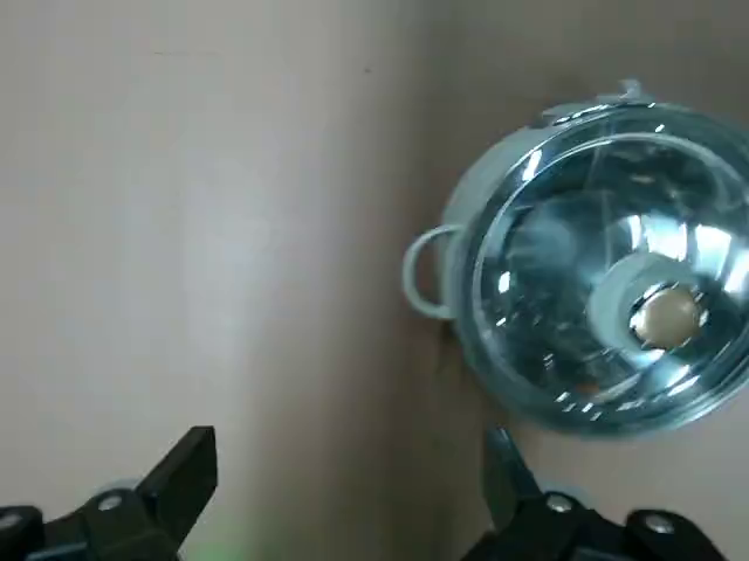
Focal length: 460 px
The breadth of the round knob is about 3.6 centimetres.
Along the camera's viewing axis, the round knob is 25.4 centimetres out.
